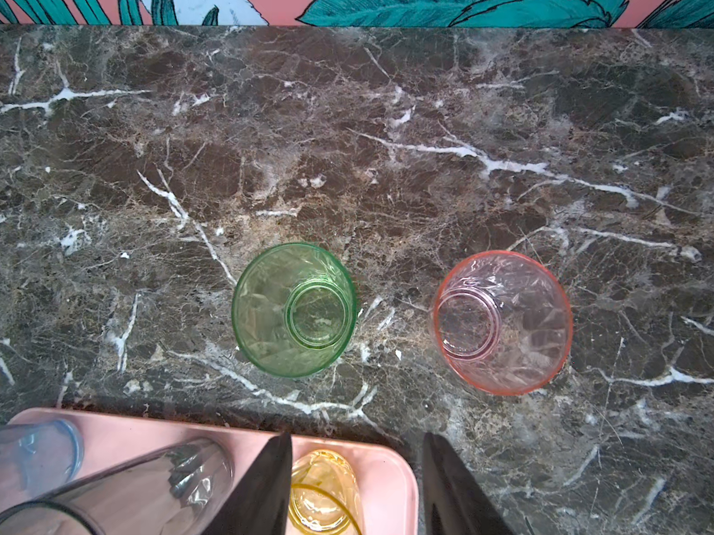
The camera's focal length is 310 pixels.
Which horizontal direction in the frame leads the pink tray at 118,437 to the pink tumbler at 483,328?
Right
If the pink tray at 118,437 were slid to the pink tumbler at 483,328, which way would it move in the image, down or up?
Up
